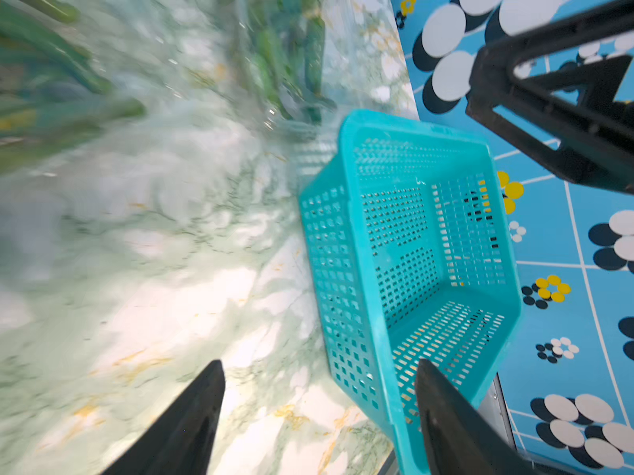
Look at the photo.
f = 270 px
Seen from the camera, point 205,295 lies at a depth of 20.9 centimetres.
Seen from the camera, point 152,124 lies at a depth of 19.3 centimetres.
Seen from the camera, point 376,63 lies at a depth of 41.0 centimetres.
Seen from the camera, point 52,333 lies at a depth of 15.2 centimetres.
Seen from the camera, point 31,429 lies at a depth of 14.5 centimetres.
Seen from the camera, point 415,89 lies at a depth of 54.8 centimetres.
